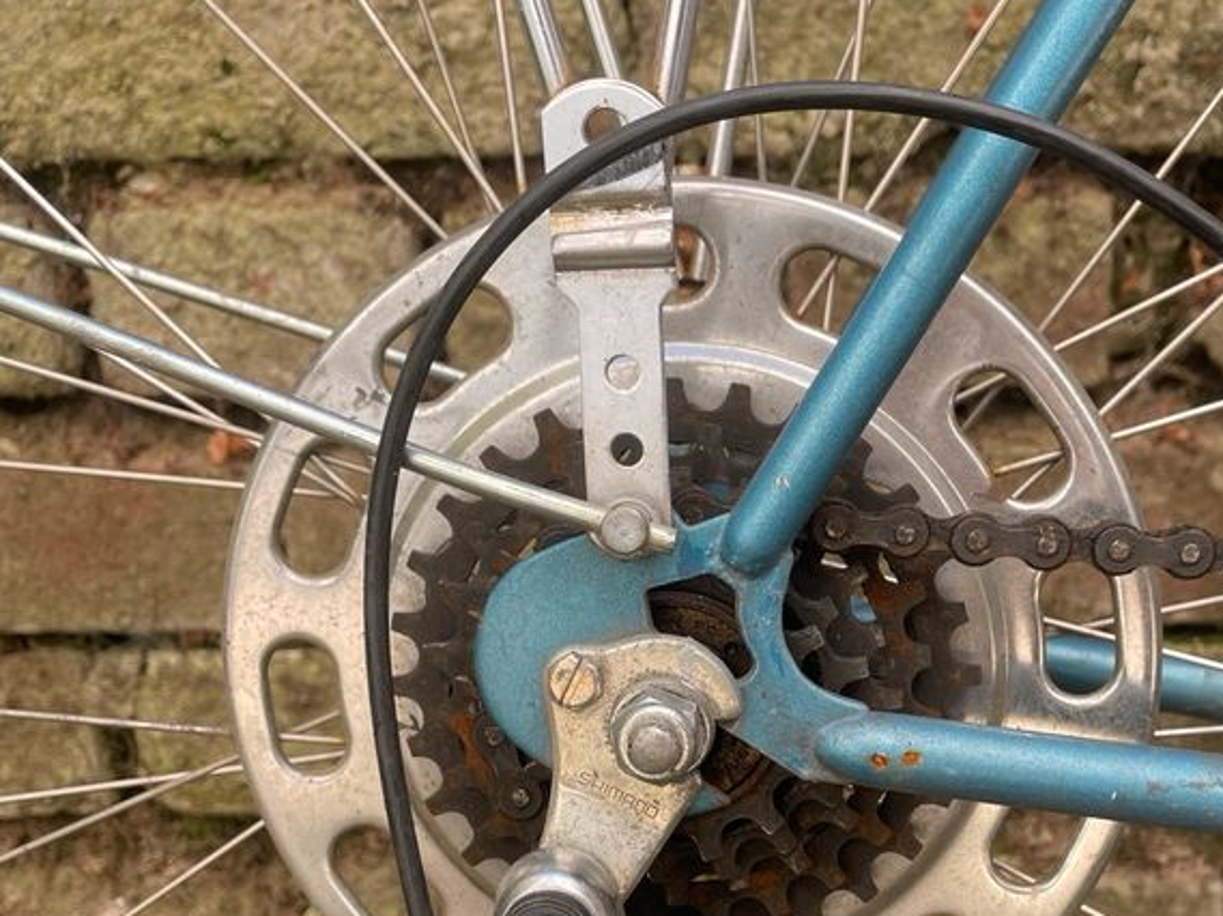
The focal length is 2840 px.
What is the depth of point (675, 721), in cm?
51.9
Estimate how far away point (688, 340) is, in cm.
56.7
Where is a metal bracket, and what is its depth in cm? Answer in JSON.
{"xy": [615, 306], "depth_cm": 52.2}
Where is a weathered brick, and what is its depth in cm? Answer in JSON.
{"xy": [1129, 72], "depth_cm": 72.0}
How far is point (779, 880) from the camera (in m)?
0.56
